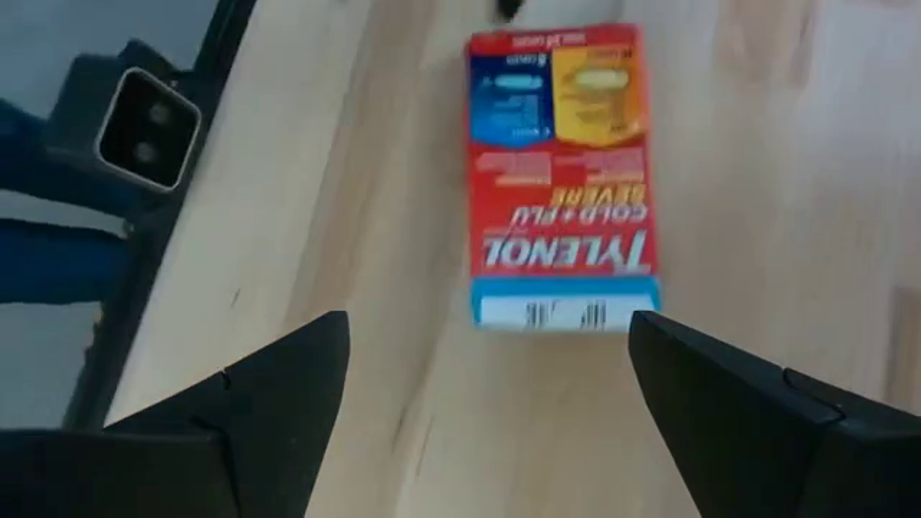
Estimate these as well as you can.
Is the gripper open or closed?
The gripper is open, with a wide gap between its fingers.

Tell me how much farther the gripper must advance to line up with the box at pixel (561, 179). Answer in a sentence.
Looking down the gripper's axis, the fingertips are behind the box at pixel (561, 179) by 0.084 metres.

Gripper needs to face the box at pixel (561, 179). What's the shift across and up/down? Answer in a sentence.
For a straight-on approach to the box at pixel (561, 179), shift the end effector 0.029 metres right and 0.021 metres up.

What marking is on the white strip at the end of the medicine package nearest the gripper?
A black barcode

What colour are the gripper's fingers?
Black

